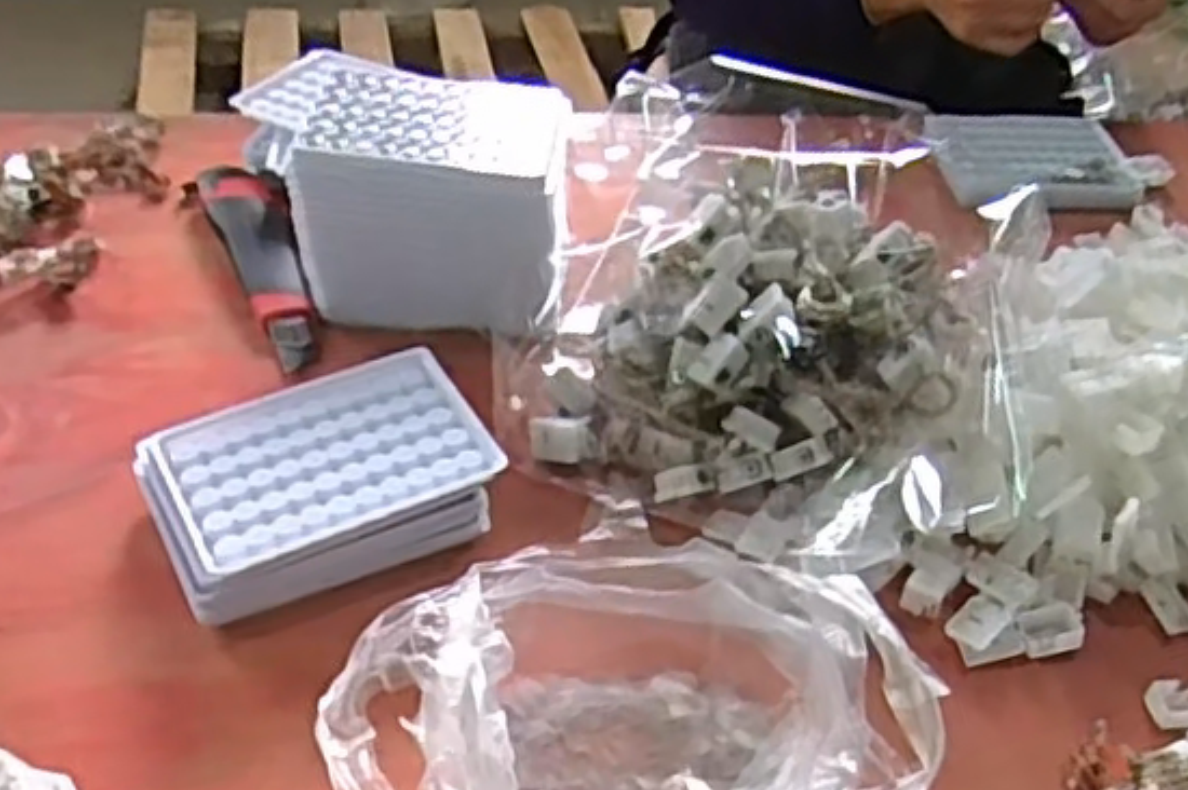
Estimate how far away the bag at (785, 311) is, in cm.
57.5
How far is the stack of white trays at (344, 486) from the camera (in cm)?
54.2
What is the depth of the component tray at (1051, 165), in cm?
82.0
